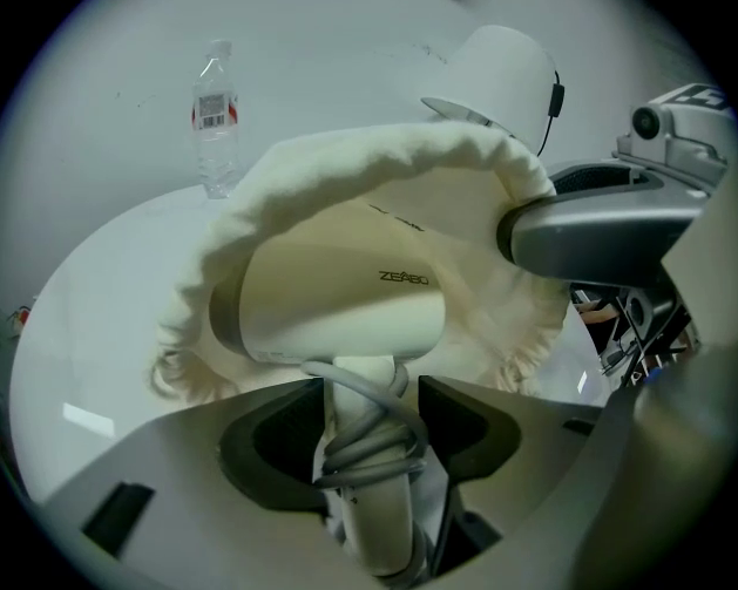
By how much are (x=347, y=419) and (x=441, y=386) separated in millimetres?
45

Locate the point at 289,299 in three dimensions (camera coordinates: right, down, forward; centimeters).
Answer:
(-3.3, 0.2, 7.0)

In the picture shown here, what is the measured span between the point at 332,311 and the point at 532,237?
0.080 metres

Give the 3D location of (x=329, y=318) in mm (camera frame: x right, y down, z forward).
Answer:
(-17, 10, 73)

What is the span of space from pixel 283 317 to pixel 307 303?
12 mm

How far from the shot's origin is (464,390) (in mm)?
65

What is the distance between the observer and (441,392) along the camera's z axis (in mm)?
67

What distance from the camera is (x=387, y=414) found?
0.070m

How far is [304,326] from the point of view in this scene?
7.2 centimetres

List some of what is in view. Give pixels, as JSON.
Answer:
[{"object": "cream hair dryer", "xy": [337, 305]}]

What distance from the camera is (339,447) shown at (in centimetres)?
6.3

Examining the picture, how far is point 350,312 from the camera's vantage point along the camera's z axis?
0.244ft

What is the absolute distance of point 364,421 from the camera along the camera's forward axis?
68mm

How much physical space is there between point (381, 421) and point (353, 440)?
0.049 ft

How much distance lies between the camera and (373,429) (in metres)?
0.068
